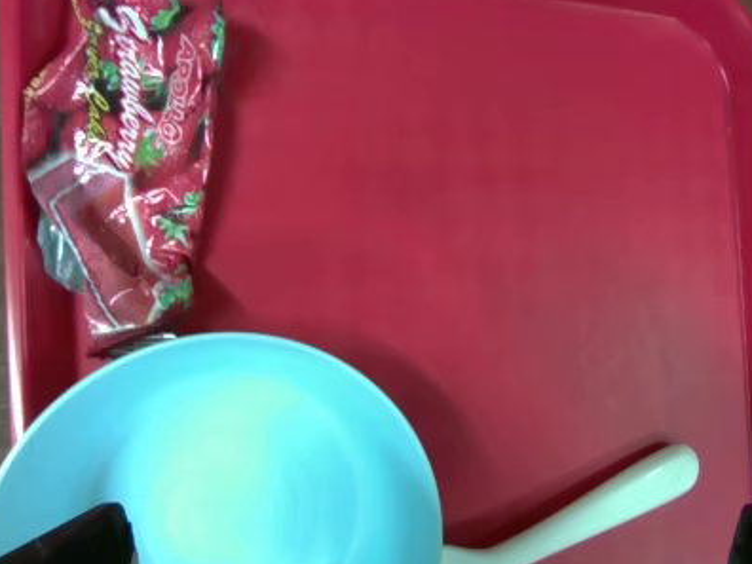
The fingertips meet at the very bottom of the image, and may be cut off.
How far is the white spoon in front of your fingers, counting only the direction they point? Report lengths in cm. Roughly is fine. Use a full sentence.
In the pointing direction, the distance still to close between the jaws and the white spoon is 13 centimetres.
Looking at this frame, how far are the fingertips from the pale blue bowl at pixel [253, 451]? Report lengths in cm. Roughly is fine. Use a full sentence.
The pale blue bowl lies roughly 13 centimetres from the fingertips.
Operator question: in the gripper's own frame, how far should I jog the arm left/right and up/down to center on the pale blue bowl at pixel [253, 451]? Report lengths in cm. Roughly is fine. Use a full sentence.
It's 6 centimetres to the left and 6 centimetres down in the gripper's frame.
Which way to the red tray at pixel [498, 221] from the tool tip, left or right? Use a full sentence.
With respect to the fingers, the red tray is located on the right.
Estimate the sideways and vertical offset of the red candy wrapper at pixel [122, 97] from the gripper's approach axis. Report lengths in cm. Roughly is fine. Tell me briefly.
Shift 10 centimetres to the left and 5 centimetres up.
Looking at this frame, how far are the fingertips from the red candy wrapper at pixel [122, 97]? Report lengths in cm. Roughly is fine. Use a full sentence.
The red candy wrapper sits 17 centimetres from the gripper's fingertips.
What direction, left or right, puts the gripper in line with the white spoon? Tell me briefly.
The white spoon is positioned to the gripper's right.
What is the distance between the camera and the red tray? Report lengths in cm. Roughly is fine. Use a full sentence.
The camera sees the red tray at a depth of 25 centimetres.
